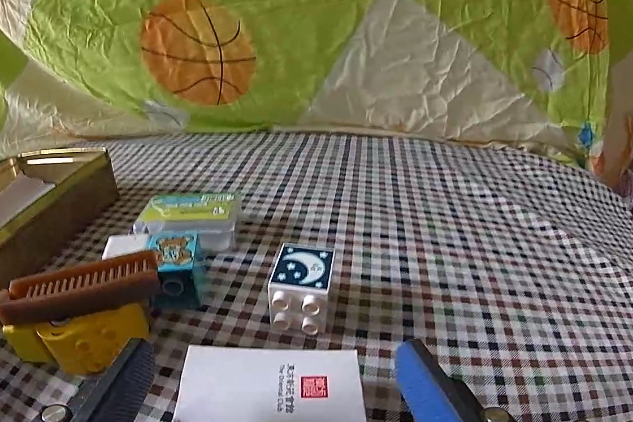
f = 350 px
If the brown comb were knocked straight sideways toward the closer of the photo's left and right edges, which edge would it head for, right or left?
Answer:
left
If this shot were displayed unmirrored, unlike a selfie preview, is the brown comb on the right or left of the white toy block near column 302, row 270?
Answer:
left
